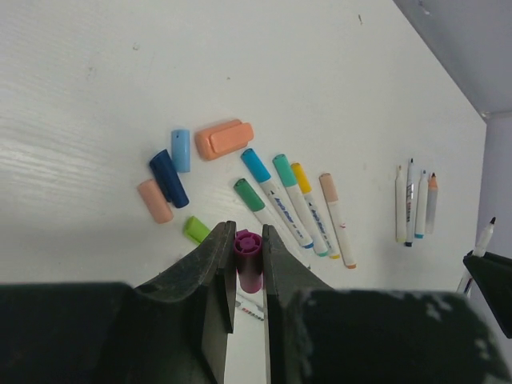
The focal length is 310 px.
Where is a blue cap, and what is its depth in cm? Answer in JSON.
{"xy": [250, 158], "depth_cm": 26.4}
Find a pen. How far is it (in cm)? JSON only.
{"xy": [282, 164], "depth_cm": 28.9}
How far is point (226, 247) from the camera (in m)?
0.109
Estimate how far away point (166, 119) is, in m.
0.222
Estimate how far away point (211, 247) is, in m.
0.108
